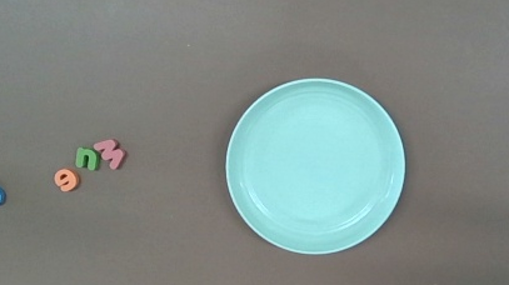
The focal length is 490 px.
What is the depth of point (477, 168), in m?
0.56
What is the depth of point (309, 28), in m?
0.52
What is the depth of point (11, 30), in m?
0.53
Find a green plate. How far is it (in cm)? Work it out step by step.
Position in the image: (315, 166)
Opposite edges: (225, 166), (404, 166)
Size in pixels = 404 - 225 = 179 px
Actual size: about 19.8 cm
Depth = focal length * actual size / size in pixels = 490 * 19.8 / 179 = 54.2 cm
